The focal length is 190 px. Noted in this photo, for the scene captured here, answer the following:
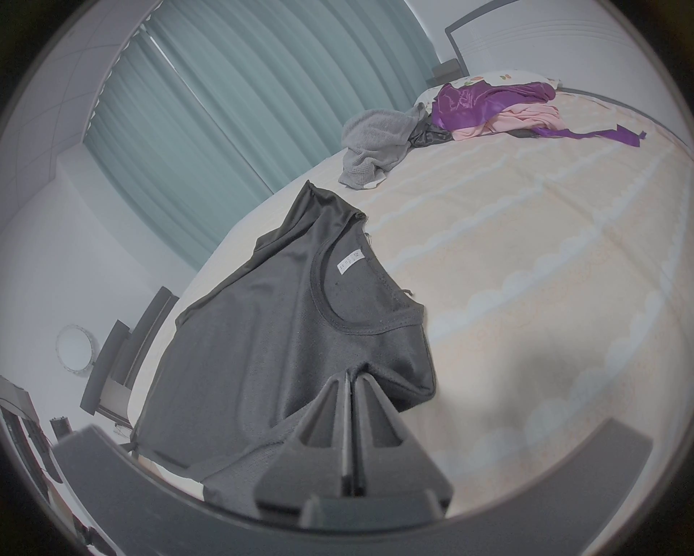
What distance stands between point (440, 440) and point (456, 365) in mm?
42

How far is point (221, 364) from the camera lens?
202mm

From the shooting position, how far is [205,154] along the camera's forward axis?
1.191 metres

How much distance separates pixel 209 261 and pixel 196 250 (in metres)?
1.529

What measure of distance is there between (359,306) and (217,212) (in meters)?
2.062

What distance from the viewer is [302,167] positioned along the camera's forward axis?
1362mm

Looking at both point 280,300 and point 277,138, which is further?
point 277,138

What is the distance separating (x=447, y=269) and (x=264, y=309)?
0.210 metres

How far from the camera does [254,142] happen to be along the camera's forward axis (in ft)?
3.914

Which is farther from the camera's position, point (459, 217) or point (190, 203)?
point (190, 203)

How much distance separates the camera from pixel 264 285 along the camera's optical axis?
0.272 meters

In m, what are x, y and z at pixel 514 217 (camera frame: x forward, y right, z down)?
(0.127, 0.148, -0.053)

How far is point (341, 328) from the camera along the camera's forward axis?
0.148m

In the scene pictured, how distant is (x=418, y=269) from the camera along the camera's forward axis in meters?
0.153

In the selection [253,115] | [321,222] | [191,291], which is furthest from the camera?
[253,115]

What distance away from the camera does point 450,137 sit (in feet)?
0.993

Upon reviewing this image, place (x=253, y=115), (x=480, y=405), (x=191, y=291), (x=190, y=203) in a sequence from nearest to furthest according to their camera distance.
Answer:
1. (x=480, y=405)
2. (x=191, y=291)
3. (x=253, y=115)
4. (x=190, y=203)

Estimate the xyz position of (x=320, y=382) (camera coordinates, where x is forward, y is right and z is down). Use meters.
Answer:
(0.127, -0.019, 0.077)

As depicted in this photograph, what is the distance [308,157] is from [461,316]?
62.67 inches

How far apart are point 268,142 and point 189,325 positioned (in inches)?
57.29

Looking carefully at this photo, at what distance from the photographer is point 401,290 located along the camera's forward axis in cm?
14.6

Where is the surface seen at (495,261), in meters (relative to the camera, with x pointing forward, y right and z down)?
(0.117, 0.111, -0.012)
